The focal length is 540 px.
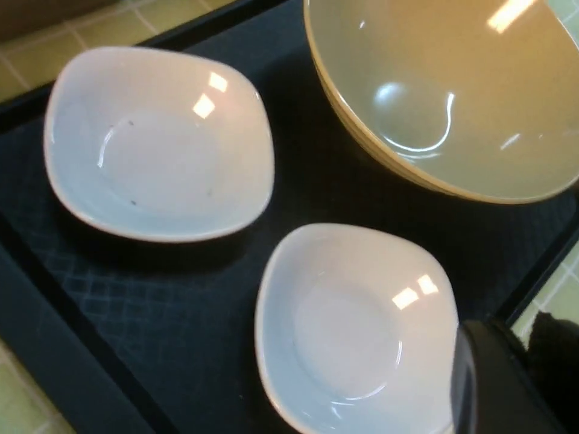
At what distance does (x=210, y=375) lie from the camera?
1.003 feet

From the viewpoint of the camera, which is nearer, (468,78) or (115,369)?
(115,369)

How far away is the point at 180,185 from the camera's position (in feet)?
1.13

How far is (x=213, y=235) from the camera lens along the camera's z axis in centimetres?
31.1

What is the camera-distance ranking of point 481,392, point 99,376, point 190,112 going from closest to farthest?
1. point 481,392
2. point 99,376
3. point 190,112

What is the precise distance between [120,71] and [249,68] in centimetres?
10.2

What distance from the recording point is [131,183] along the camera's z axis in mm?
336

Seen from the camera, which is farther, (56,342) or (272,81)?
(272,81)

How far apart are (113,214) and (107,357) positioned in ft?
0.25

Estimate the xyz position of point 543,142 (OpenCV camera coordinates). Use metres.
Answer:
(0.186, -0.055, 0.393)

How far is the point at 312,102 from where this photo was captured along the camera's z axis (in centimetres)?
41.2

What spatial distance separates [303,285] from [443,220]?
0.13 m

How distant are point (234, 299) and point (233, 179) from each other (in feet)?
0.25

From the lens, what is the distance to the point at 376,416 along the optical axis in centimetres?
31.4

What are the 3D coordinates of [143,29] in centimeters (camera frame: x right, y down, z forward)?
(-10.4, -13.4, 39.6)

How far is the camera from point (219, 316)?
32.1cm

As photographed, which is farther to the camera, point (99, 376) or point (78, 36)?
point (78, 36)

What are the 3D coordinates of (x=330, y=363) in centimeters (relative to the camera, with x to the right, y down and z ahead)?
(2.5, 8.9, 32.8)

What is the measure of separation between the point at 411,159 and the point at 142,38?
21.4 centimetres

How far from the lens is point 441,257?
389 millimetres

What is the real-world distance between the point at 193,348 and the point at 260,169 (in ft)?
0.38

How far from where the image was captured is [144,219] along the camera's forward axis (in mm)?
320

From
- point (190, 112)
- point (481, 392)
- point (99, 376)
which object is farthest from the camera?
point (190, 112)
